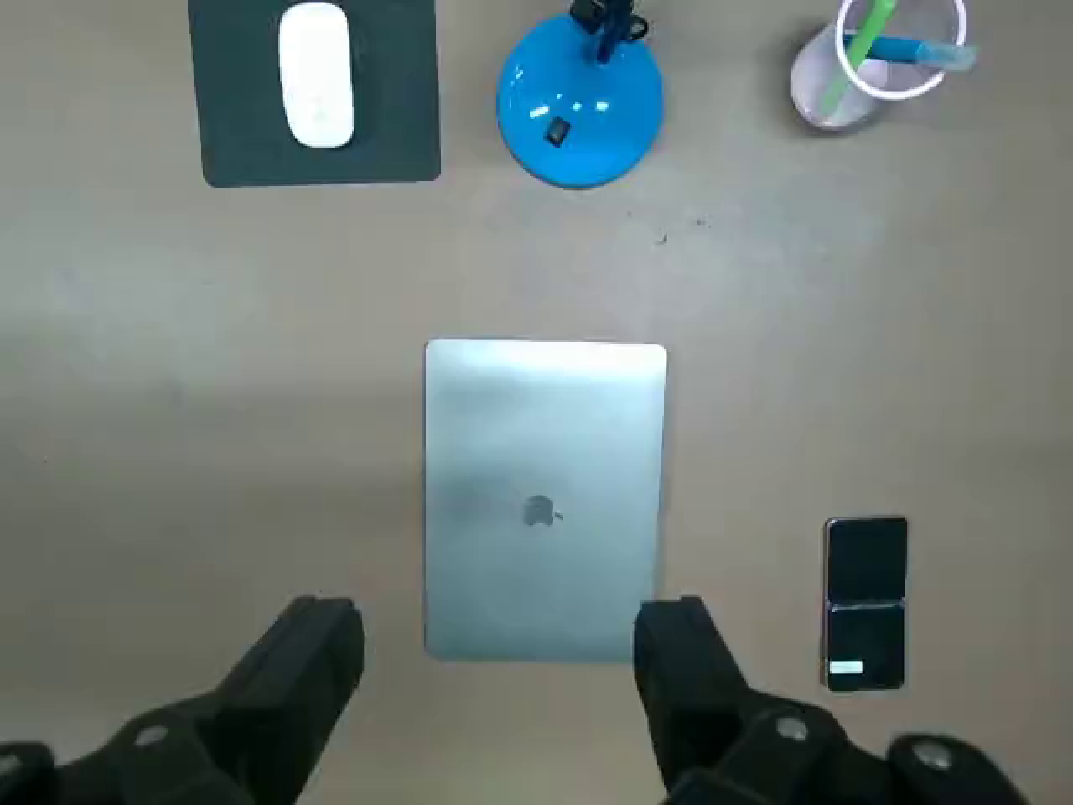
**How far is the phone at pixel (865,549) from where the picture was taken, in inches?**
The camera is 23.6 in from the phone at pixel (865,549).

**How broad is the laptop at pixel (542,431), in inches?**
About 8.5 in.

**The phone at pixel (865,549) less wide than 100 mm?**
Yes.

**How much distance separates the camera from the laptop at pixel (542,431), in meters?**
0.587 m or so.

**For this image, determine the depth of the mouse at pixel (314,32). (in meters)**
The mouse at pixel (314,32) sits about 0.521 m away.

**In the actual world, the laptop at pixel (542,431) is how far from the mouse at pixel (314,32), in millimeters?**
About 380 mm, straight-line.

